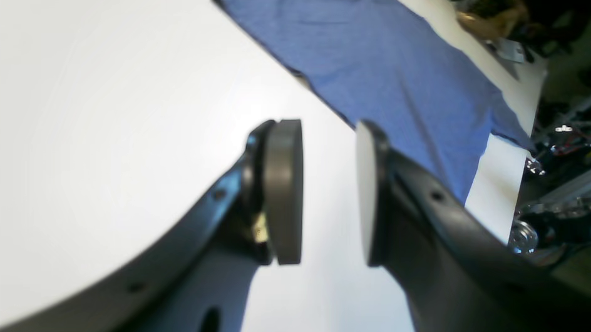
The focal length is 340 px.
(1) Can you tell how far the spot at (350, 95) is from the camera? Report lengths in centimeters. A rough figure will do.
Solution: 53 cm.
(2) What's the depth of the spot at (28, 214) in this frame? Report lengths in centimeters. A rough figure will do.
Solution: 26 cm.
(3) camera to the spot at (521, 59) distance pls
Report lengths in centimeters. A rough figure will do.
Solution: 117 cm.
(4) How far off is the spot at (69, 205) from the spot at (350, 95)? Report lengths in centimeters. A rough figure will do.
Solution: 39 cm.
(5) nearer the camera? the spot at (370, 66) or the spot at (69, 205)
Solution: The spot at (69, 205).
